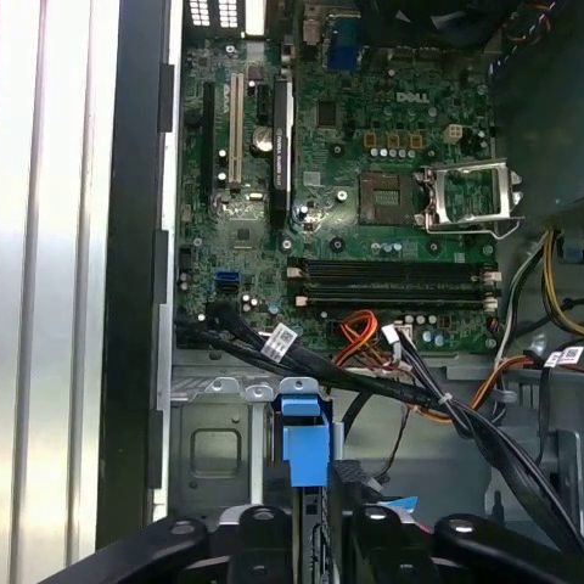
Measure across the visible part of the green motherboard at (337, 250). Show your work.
True size: about 21.9 cm
Endpoints: (336, 348), (339, 71)
Size in pixels = sqrt((339 - 336)^2 + (348 - 71)^2) = 277 px
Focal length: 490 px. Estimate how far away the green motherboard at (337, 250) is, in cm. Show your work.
Depth = focal length * true size / size in pixels = 490 * 21.9 / 277 = 38.7 cm
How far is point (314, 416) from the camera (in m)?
0.219
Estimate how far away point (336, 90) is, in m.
0.381
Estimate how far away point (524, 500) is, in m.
0.253
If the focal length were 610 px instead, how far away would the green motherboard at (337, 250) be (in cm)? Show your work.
Depth = focal length * true size / size in pixels = 610 * 21.9 / 277 = 48.2 cm
